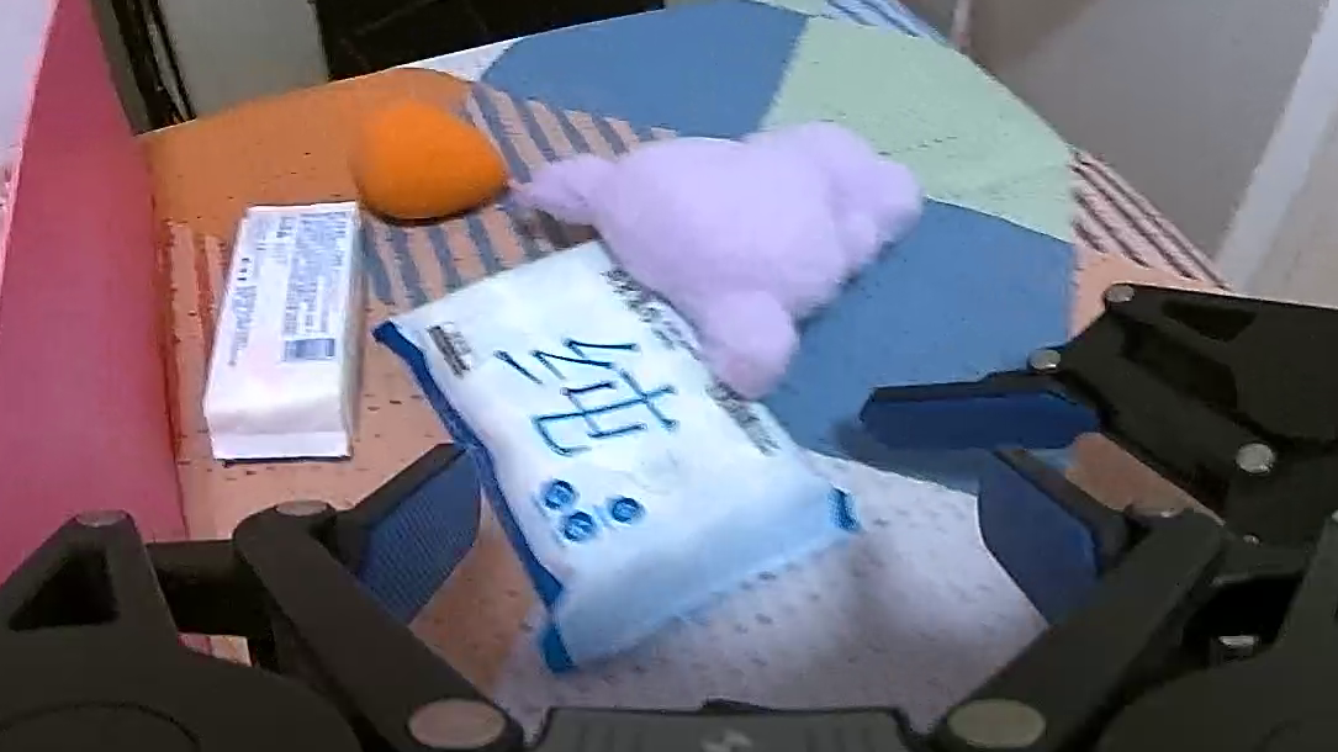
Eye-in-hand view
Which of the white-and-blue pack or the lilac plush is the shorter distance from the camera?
The white-and-blue pack
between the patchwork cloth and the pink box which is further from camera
The patchwork cloth
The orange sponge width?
0.047 m
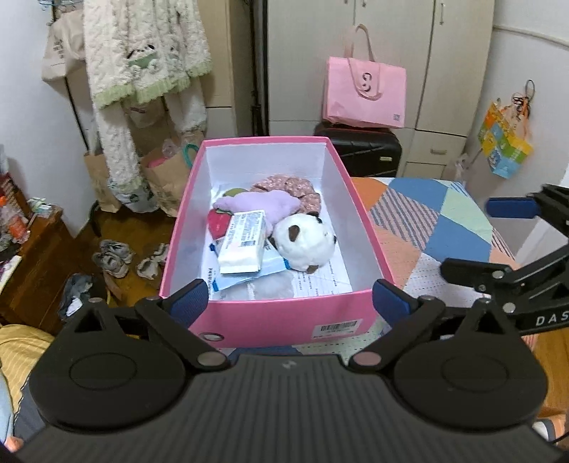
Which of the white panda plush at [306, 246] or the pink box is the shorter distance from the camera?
The pink box
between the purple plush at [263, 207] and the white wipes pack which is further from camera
The purple plush
